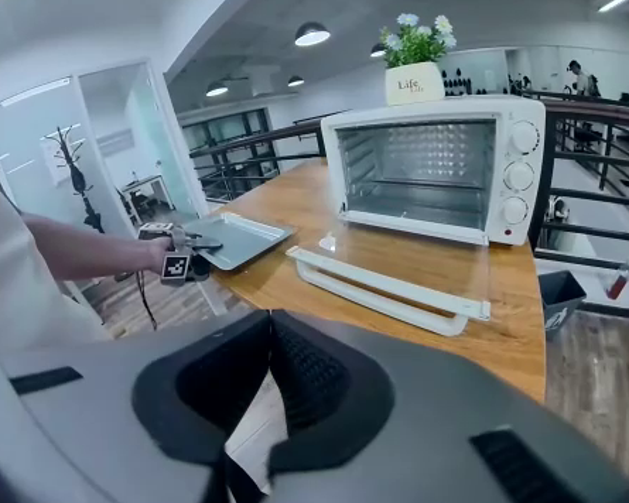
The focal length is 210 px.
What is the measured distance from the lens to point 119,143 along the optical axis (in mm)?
2353

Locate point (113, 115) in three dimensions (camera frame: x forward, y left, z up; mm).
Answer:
(1949, 3070, 1990)

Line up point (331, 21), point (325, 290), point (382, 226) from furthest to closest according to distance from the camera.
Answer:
point (331, 21) > point (382, 226) > point (325, 290)

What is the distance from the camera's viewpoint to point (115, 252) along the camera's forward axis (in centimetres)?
28.0

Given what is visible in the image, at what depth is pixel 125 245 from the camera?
29.6 cm

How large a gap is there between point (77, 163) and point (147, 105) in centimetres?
135.7

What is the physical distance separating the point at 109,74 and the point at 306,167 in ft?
9.199

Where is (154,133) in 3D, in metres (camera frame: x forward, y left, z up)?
(2.238, 2.303, 1.650)

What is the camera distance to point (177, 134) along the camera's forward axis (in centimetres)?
215.5

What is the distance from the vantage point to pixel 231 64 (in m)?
3.549

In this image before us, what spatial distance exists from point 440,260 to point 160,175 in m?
3.982

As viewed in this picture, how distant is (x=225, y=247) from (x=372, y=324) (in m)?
0.393

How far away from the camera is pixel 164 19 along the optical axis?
3.863 ft

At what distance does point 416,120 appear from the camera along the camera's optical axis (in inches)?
13.33

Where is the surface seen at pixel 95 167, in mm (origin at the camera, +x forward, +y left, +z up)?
(1516, 2460, 837)

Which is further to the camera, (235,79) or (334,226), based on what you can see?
(235,79)

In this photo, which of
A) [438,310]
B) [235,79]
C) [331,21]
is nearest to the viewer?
[438,310]

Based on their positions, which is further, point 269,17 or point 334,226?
point 269,17

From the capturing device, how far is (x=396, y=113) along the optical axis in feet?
1.130

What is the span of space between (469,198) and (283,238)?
1.616 feet

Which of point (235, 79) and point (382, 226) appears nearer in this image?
point (382, 226)

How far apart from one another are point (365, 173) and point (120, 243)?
62.8cm

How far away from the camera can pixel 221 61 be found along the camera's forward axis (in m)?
3.341
